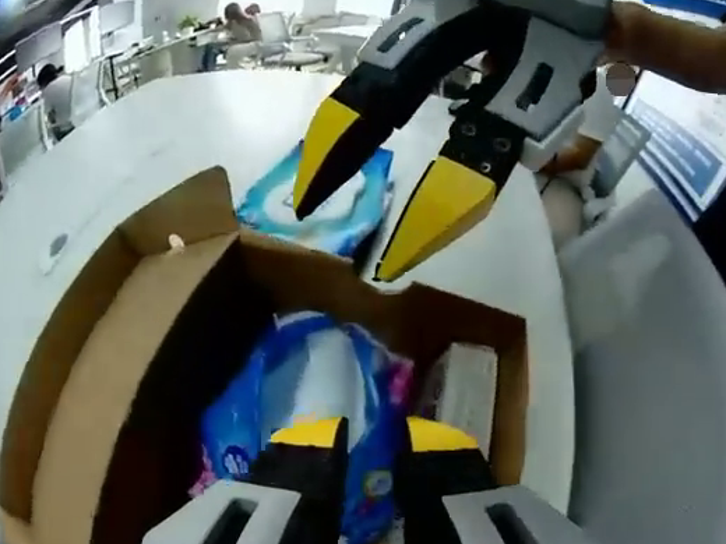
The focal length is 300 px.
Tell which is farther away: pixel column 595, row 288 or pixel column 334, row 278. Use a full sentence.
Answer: Between pixel column 334, row 278 and pixel column 595, row 288, the one that lies farther from the camera is pixel column 595, row 288.
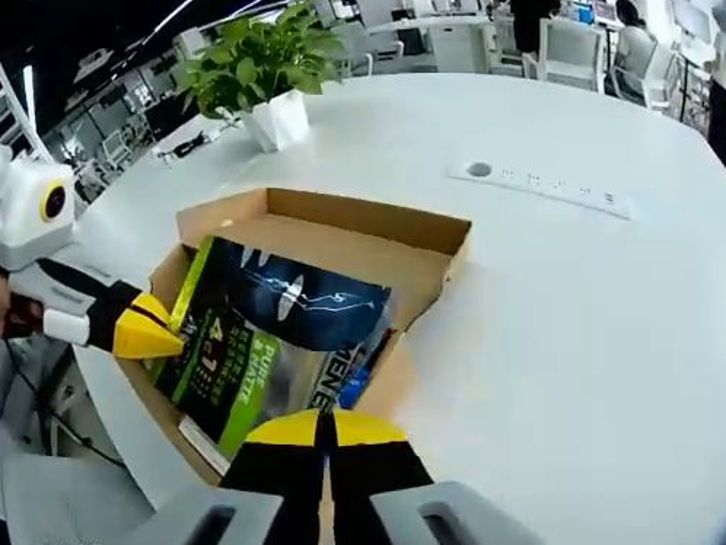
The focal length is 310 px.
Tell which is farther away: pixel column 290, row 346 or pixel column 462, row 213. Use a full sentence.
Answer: Between pixel column 462, row 213 and pixel column 290, row 346, the one that lies farther from the camera is pixel column 462, row 213.
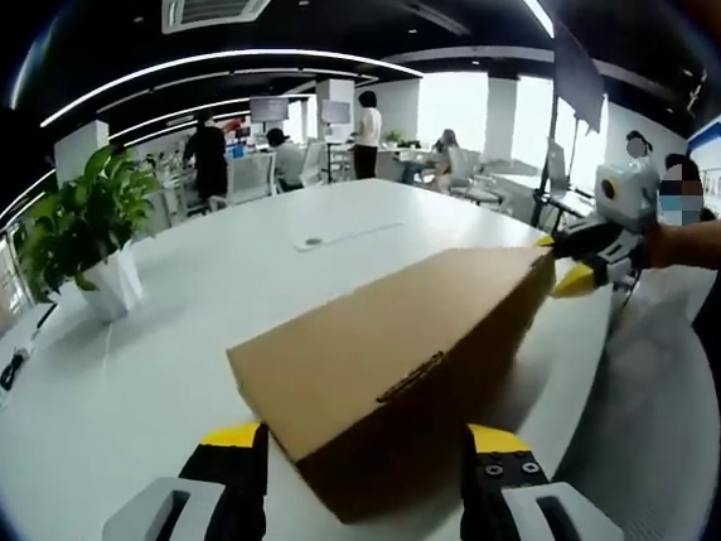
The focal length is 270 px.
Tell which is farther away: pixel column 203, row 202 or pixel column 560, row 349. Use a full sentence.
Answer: Between pixel column 560, row 349 and pixel column 203, row 202, the one that lies farther from the camera is pixel column 203, row 202.
